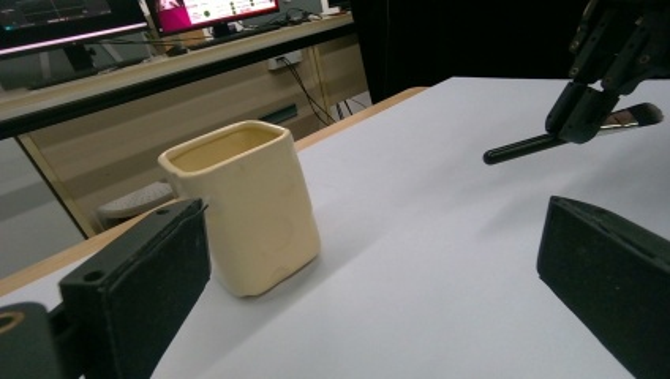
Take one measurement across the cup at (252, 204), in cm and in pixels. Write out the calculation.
Actual size ≈ 12.8 cm
Edge pixels: (216, 131), (287, 276)
Apparent size = √((287 - 216)² + (276 - 131)²) = 161 px
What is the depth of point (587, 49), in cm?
25.1
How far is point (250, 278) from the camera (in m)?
0.248
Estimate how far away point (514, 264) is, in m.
0.236
